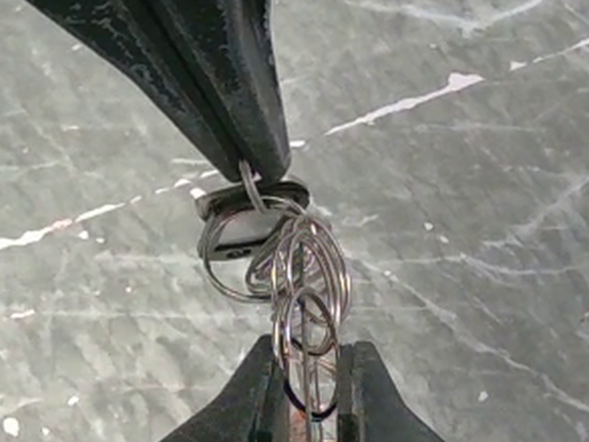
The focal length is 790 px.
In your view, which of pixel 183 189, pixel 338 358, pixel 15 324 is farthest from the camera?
pixel 183 189

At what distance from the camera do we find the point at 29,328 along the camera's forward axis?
382 millimetres

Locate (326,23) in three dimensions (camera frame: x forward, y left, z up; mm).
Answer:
(455, -19, 112)

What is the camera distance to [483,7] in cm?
47.0

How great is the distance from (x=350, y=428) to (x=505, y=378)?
31.5cm

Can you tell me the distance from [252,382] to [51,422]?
0.922 ft

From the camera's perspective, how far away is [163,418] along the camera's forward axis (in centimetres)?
37.4

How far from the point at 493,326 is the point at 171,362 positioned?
0.16m

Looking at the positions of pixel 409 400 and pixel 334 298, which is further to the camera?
pixel 409 400

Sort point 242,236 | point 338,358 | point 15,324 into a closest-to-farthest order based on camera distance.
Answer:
point 338,358 → point 242,236 → point 15,324

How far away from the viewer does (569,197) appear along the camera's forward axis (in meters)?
0.43

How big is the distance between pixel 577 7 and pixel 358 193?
0.19 metres

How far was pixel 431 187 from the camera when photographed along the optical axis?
427 millimetres

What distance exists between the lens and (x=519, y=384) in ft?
1.29

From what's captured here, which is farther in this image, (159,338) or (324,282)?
(159,338)

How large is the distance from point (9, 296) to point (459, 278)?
0.22 m

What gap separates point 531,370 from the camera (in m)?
0.40

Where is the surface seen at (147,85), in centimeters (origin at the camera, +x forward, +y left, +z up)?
(13.3, 2.4, 2.2)

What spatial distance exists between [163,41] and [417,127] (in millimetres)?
325

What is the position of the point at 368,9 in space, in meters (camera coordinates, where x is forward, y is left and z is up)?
(0.461, -0.043, 0.122)

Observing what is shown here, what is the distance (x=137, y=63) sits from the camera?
5.05 inches

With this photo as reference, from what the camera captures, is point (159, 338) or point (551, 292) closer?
point (159, 338)

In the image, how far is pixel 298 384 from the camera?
136 mm
